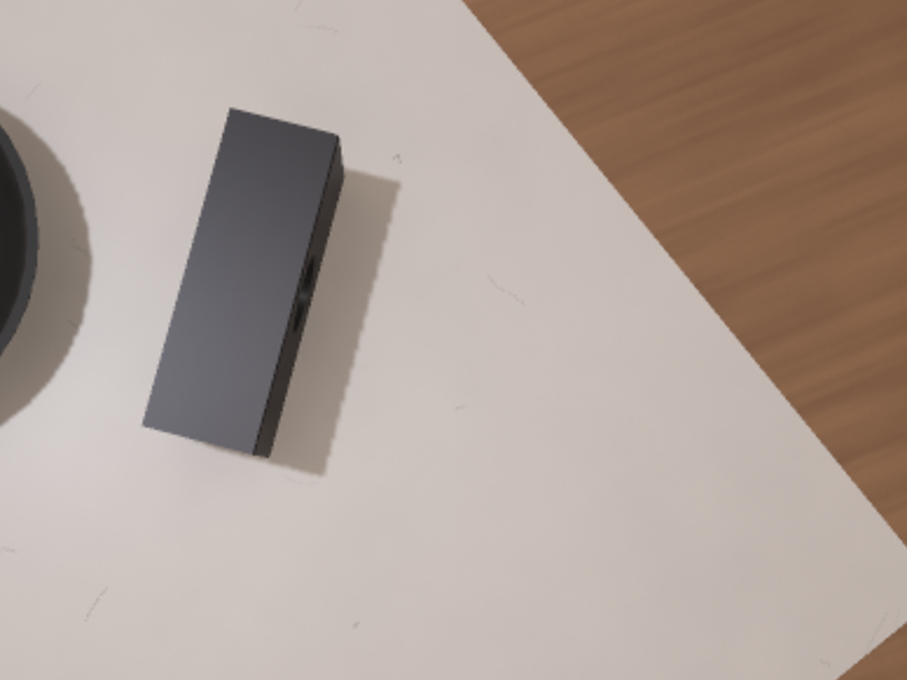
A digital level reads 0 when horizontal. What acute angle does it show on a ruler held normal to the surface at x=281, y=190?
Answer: 90°.
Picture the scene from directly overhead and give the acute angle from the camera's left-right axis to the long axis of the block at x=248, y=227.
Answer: 76°.
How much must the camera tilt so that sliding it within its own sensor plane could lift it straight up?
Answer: 83°.
